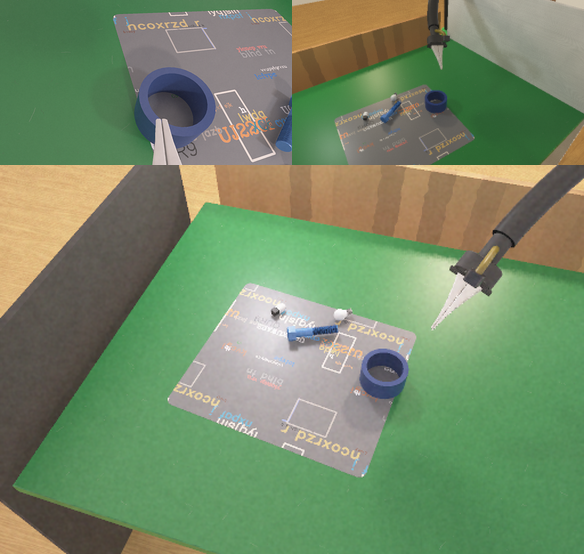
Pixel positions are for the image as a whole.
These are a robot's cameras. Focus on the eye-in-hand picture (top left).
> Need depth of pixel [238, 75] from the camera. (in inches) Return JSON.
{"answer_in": 13.5}
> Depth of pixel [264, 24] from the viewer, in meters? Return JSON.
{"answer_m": 0.457}
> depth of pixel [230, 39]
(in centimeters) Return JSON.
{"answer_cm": 40.0}
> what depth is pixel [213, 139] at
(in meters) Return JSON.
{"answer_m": 0.262}
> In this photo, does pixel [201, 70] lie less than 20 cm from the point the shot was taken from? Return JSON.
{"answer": false}
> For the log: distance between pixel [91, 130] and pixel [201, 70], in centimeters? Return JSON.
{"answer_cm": 20.8}
